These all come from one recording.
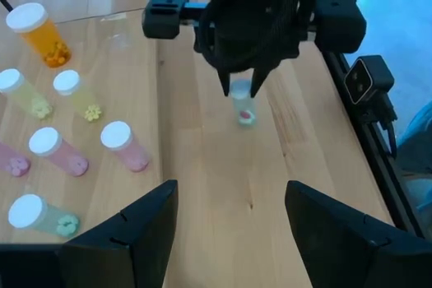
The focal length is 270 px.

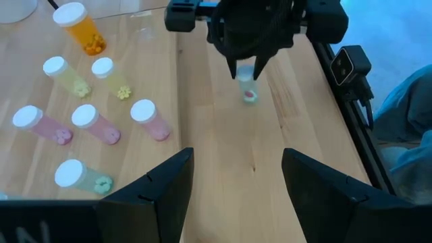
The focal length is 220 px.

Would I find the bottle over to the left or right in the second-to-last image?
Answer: left
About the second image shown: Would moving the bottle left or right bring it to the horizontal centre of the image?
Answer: right
